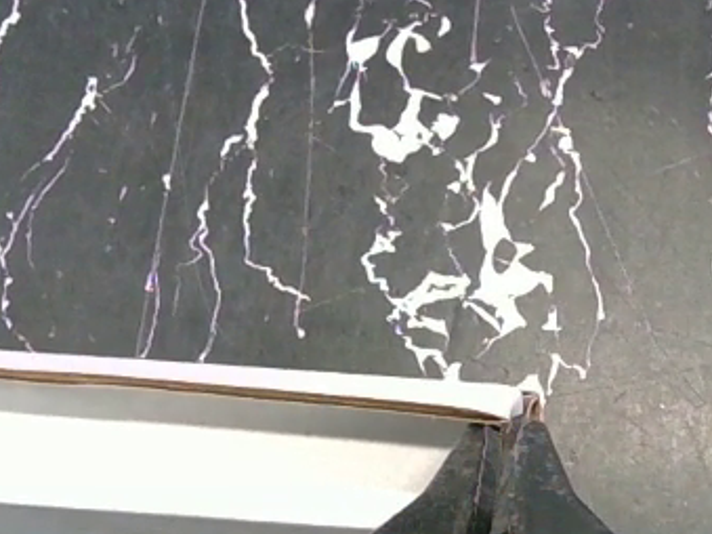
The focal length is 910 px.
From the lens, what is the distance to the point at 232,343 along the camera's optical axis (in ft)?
0.838

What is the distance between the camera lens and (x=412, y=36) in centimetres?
26.9

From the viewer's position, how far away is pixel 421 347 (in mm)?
243

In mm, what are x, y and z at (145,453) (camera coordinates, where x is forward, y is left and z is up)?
(163, 34, -32)

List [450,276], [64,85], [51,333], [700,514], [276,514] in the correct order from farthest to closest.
1. [64,85]
2. [51,333]
3. [450,276]
4. [700,514]
5. [276,514]

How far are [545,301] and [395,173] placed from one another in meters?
0.055

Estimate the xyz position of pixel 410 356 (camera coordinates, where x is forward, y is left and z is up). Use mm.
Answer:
(243, -15, -24)

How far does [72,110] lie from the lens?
0.935 ft

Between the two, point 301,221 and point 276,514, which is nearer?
point 276,514

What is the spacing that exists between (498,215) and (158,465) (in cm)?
12.3

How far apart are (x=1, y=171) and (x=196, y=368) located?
0.142 meters

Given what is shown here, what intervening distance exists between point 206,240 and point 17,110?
70mm

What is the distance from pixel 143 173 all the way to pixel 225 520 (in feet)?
0.461

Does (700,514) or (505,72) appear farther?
(505,72)

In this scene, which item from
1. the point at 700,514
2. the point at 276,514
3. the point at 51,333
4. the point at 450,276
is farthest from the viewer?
the point at 51,333

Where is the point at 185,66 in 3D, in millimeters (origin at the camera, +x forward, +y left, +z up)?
(281, 46, 57)

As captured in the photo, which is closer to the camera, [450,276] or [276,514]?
[276,514]

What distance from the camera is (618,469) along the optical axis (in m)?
0.223

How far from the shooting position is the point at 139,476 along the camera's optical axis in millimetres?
162

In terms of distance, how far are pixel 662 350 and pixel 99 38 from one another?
7.28 inches

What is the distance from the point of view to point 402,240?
253mm

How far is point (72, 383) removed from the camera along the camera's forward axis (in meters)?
0.166

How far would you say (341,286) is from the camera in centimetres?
25.3
